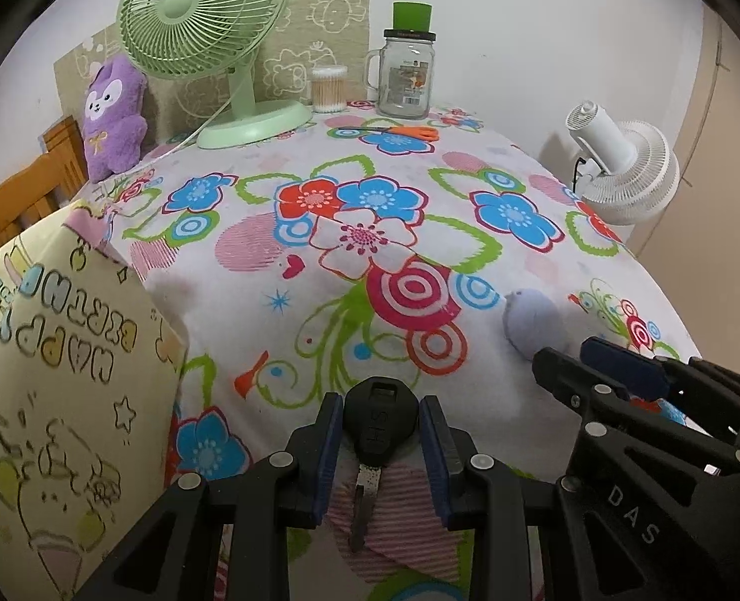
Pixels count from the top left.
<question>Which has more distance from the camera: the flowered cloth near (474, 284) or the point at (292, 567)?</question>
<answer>The flowered cloth near (474, 284), I'd say.</answer>
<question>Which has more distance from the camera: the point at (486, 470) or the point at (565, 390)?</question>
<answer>The point at (565, 390), I'd say.</answer>
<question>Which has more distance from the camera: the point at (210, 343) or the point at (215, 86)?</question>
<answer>The point at (215, 86), I'd say.</answer>
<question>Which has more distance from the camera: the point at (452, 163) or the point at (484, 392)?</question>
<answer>The point at (452, 163), I'd say.</answer>
